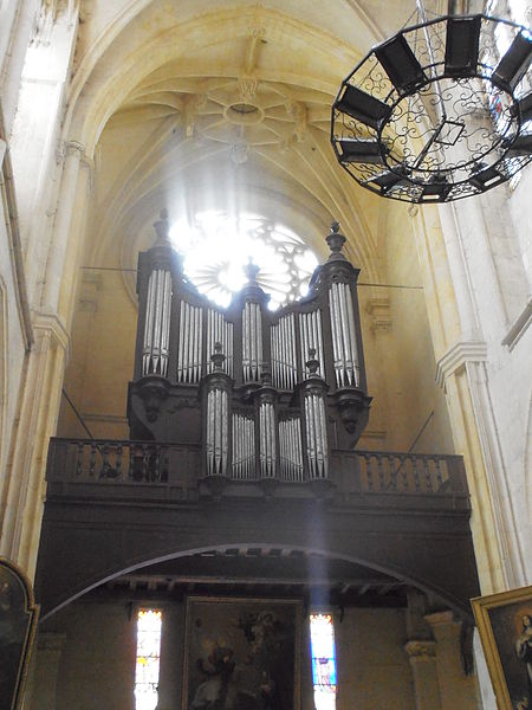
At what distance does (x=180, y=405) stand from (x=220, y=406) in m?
0.95

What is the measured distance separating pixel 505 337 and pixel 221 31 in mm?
7845

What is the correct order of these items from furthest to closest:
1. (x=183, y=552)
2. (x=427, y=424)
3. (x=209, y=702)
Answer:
(x=427, y=424), (x=209, y=702), (x=183, y=552)

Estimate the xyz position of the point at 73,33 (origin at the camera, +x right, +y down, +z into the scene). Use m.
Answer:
(-2.91, -4.86, 12.46)

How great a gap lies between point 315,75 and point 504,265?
5859 mm

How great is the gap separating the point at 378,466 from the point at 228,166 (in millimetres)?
9142

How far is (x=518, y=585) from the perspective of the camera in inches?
367

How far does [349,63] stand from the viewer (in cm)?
1399

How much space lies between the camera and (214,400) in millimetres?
10570

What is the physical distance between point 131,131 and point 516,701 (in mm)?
12571

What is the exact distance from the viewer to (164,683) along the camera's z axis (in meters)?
11.8

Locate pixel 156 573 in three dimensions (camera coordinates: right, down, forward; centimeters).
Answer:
(-147, 293, 1105)

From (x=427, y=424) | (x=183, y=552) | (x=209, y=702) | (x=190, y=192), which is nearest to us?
(x=183, y=552)

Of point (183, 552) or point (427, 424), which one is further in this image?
point (427, 424)

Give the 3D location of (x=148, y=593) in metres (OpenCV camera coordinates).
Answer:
(-1.75, 3.54, 12.24)

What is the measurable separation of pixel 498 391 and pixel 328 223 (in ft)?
26.0

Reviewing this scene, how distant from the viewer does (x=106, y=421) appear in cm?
1404

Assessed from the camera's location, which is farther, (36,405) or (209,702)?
(209,702)

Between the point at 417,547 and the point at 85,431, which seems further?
the point at 85,431

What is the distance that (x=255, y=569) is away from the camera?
430 inches

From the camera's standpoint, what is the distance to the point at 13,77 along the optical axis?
8.36 metres

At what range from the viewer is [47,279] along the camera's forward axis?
35.3 ft

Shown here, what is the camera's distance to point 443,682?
1195cm
